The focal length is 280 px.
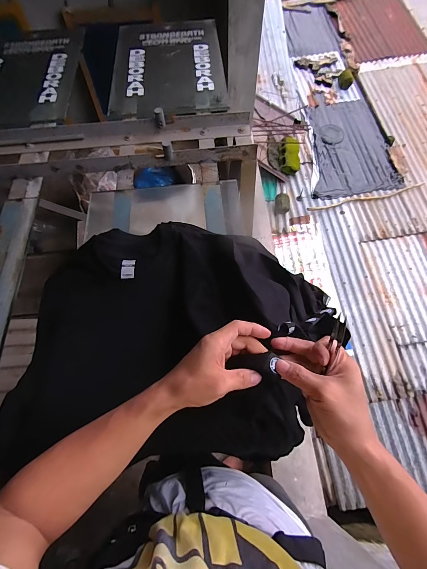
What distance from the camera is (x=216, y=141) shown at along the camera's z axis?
0.93 meters

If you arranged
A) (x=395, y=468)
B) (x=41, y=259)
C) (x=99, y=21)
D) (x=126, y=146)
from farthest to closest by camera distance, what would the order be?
(x=99, y=21), (x=41, y=259), (x=126, y=146), (x=395, y=468)

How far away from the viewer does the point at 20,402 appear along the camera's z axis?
550 millimetres

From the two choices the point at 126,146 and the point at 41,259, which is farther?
the point at 41,259

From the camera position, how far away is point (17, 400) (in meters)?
0.55

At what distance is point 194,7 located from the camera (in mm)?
1802

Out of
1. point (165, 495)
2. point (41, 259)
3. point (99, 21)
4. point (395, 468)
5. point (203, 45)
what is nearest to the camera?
point (395, 468)

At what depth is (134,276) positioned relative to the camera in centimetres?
57.2

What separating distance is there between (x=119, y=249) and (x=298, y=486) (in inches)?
41.39

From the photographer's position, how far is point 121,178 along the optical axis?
0.84m

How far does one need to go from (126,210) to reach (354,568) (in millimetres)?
1006

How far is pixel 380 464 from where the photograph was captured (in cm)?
28.8

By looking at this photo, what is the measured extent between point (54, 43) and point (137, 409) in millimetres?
1642

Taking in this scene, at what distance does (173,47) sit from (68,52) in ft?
1.51

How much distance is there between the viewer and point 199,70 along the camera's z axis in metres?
1.08

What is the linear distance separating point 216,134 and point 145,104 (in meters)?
0.31

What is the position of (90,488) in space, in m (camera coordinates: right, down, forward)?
(-0.143, 0.238, 0.326)

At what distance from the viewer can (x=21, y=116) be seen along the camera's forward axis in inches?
44.77

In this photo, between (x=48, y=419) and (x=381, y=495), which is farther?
(x=48, y=419)

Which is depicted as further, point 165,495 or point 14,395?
point 14,395

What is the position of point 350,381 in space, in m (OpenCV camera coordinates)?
(0.153, 0.108, 0.313)

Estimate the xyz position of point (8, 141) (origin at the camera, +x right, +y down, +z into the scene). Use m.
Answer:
(-0.676, -0.474, 0.926)

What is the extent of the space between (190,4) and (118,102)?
137.0 centimetres
